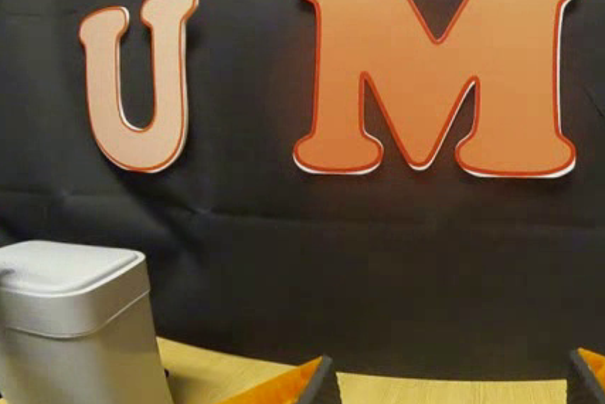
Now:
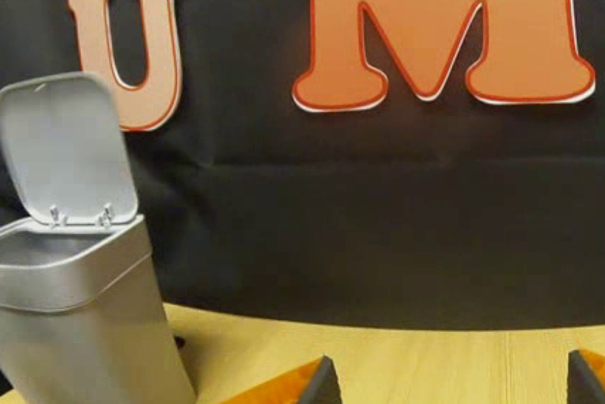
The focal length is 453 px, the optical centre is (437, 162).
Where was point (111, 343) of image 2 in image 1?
[108, 371]
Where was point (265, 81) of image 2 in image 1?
[268, 138]
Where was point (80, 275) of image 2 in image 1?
[85, 307]
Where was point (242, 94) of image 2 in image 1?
[245, 147]
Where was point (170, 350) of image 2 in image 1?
[160, 381]
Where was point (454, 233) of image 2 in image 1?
[435, 290]
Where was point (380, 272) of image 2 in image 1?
[363, 322]
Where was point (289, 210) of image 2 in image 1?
[281, 259]
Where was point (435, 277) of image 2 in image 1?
[415, 329]
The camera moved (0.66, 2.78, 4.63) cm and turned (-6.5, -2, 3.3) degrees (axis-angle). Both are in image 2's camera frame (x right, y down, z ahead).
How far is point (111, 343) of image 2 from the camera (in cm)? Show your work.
Match in image 1: (108, 371)
Lens distortion: too large to triangulate
Estimated depth ≈ 34.7 cm
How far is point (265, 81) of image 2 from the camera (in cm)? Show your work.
Match in image 1: (268, 138)
Lens distortion: too large to triangulate
Estimated depth ≈ 58.9 cm
